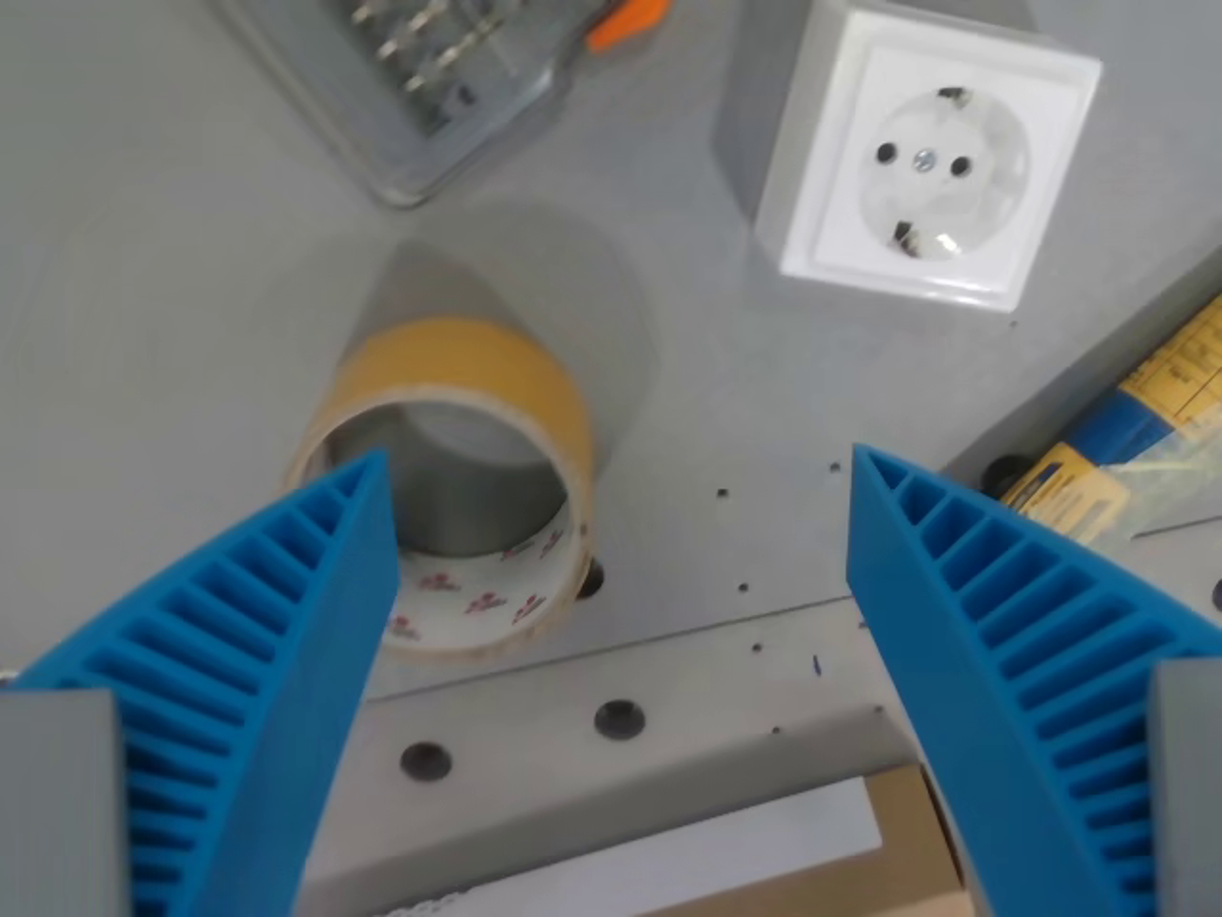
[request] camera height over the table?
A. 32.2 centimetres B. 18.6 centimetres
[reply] A
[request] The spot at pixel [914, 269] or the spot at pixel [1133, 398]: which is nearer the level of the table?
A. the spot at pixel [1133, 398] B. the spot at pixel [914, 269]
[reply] A
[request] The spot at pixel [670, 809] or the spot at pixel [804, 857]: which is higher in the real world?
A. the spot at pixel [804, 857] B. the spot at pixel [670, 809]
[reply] A
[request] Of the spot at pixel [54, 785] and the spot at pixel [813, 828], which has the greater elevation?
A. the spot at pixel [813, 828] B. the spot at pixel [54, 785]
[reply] B
